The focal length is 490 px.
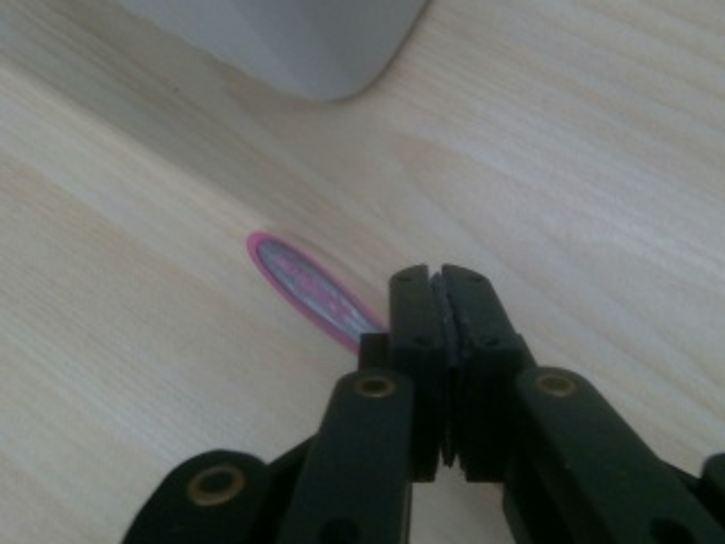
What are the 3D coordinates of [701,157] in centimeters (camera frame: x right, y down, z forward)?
(9.0, -3.0, 12.5)

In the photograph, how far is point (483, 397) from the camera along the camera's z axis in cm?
7.4

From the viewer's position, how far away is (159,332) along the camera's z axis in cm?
15.6

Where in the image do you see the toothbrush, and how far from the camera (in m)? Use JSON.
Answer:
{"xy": [300, 277], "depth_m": 0.146}

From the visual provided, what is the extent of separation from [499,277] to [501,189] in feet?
0.081

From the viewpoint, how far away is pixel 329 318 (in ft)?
0.475

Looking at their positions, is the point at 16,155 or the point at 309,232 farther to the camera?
the point at 16,155

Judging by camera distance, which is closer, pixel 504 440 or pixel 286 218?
pixel 504 440

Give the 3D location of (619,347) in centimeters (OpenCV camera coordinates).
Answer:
(6.9, 2.0, 12.8)

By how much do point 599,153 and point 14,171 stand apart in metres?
0.183

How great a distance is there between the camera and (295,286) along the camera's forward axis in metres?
0.147

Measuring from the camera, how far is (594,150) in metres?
0.130

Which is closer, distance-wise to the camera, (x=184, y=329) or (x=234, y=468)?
(x=234, y=468)

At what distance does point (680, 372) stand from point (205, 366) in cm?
13.5

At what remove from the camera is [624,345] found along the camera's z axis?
0.128 meters

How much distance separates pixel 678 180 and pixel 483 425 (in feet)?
0.313

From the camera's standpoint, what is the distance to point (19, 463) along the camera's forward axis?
0.544 feet

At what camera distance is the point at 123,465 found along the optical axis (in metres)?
0.158
